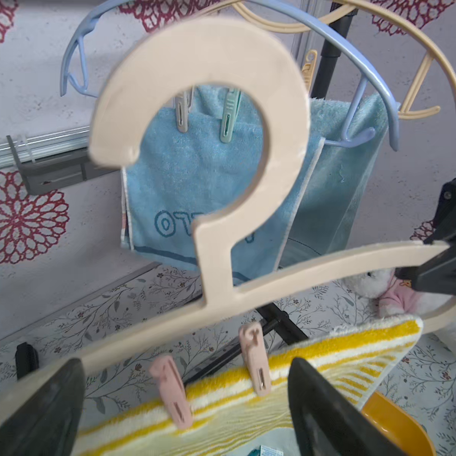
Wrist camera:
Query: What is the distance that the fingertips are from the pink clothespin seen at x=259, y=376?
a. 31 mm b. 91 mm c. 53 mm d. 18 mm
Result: b.
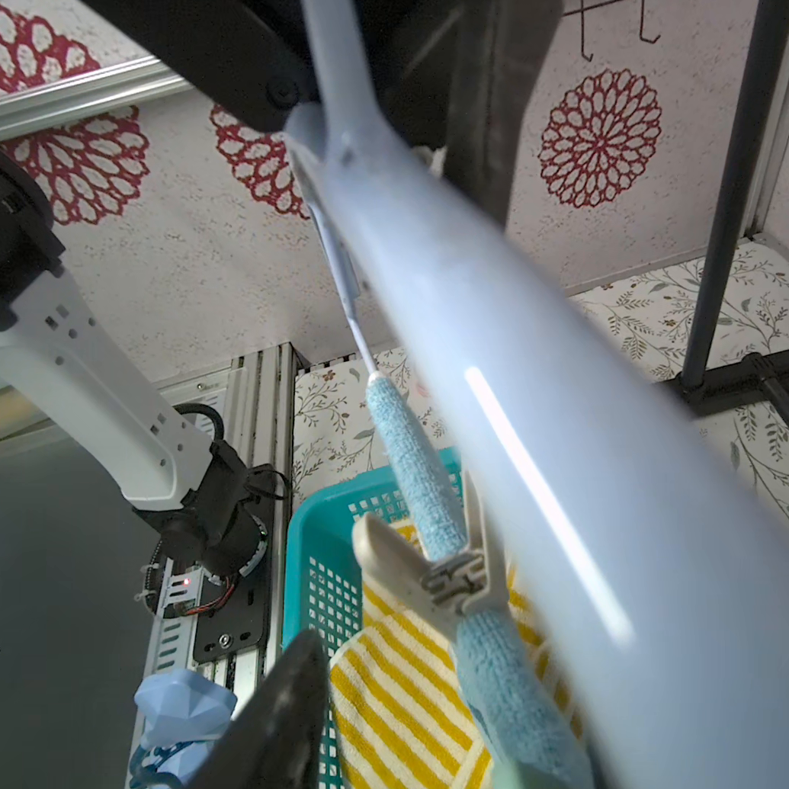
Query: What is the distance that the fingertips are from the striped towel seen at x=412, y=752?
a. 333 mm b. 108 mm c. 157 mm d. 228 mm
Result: a.
